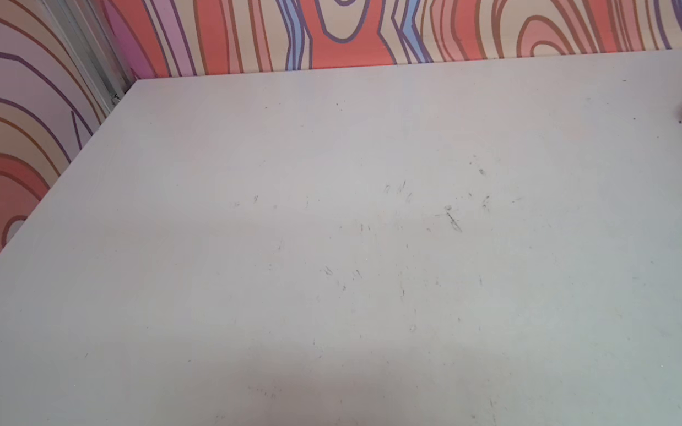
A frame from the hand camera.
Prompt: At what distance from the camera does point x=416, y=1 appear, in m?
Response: 0.389 metres

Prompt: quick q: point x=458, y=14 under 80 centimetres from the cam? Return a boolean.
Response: true

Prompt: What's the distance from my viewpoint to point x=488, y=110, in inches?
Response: 12.6 inches

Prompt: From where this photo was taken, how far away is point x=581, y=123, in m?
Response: 0.294 metres

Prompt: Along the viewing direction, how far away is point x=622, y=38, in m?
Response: 0.394 metres

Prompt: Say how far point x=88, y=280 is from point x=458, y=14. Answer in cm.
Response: 39.4 centimetres

